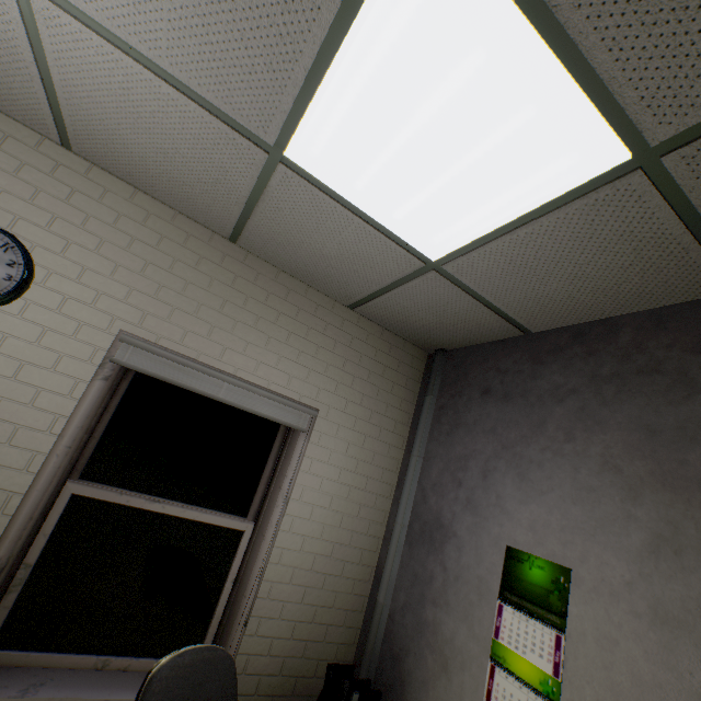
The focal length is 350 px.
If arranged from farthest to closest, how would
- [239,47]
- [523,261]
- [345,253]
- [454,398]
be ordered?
1. [454,398]
2. [345,253]
3. [523,261]
4. [239,47]

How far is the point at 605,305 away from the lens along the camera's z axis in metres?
1.88

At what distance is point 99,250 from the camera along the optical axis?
206 centimetres

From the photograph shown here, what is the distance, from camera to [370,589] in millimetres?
2596

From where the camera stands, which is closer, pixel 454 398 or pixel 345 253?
pixel 345 253

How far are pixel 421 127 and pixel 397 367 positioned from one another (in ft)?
6.55

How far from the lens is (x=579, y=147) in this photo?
1188 millimetres

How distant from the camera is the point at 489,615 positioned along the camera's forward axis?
1.83 metres

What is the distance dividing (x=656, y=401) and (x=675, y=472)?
321 millimetres

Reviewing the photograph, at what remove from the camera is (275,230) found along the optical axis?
7.09 feet

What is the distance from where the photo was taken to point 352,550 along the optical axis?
2.57 m

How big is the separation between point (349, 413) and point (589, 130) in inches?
84.5

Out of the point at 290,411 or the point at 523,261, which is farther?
the point at 290,411

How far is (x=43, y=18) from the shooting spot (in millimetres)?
1339

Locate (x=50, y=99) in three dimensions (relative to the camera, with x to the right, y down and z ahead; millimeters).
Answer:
(-1479, -1241, 1730)

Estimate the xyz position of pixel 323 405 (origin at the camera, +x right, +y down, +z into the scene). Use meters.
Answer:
(-0.20, 0.42, 2.63)

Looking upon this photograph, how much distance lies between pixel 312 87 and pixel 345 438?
2.16 metres

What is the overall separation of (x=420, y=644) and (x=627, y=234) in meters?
2.43

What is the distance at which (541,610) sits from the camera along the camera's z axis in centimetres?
164

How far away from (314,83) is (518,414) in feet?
6.63

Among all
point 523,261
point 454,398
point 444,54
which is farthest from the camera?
point 454,398

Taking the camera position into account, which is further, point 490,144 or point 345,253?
point 345,253

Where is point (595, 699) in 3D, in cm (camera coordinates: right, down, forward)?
(96, 137, 137)
